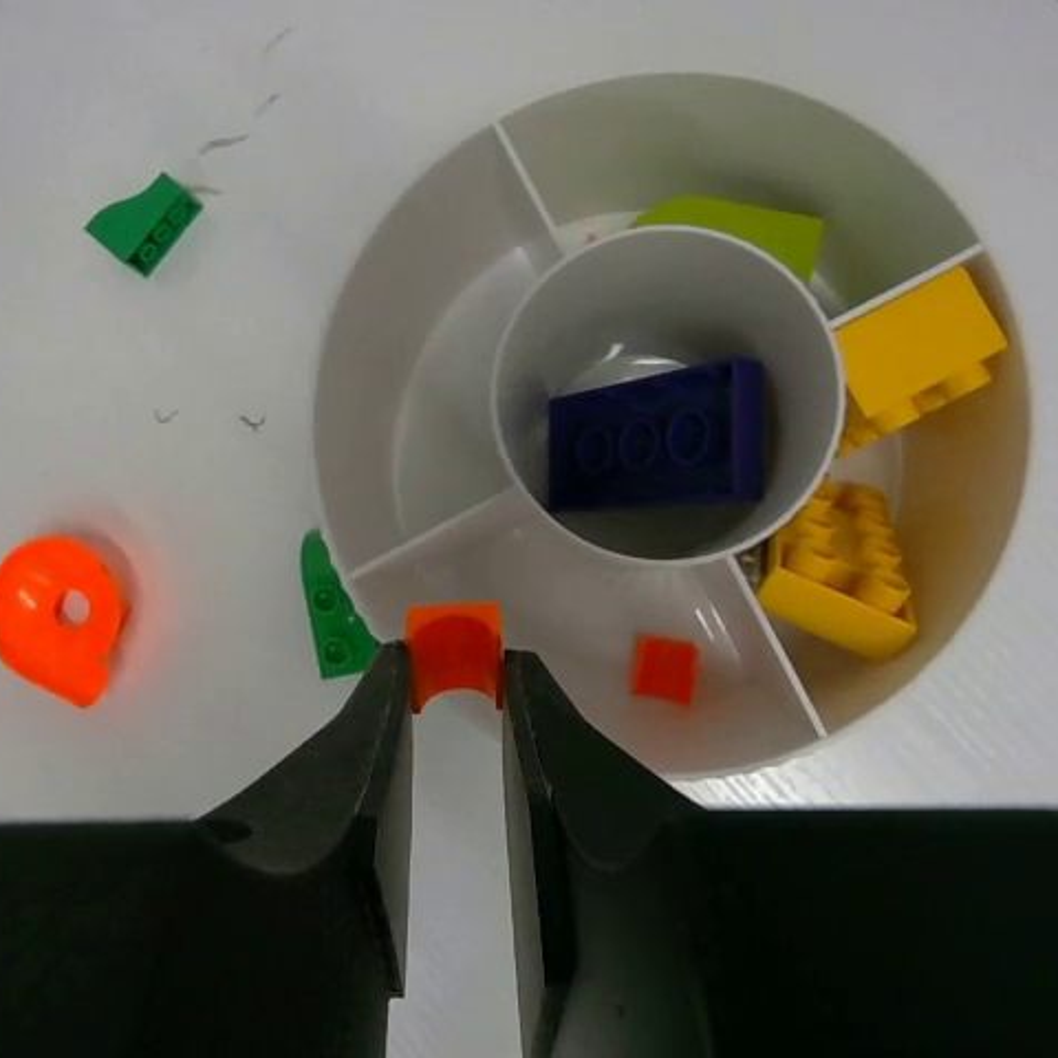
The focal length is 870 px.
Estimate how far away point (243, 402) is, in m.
0.289
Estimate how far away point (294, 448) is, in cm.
28.7
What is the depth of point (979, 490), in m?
0.187
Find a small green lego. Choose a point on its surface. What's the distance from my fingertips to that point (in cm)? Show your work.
Where the fingertips would meet: pixel (460, 666), depth ≈ 14.9 cm
Small green lego: pixel (139, 225), depth ≈ 28.2 cm
Forward = object depth - fingertip depth = 28.2 - 14.9 = 13.3 cm
Right of the fingertips ≈ -10.8 cm
Down from the fingertips ≈ -12.4 cm
Distance = √(forward² + right² + down²) = √(13.3² + (-10.8)² + (-12.4)²) = 21.1 cm
